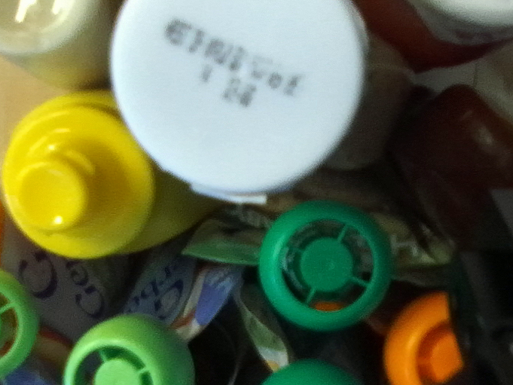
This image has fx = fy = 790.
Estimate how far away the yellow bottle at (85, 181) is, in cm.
20.6
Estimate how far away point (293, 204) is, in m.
0.204
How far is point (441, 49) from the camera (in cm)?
21.2
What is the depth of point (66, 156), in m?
0.192
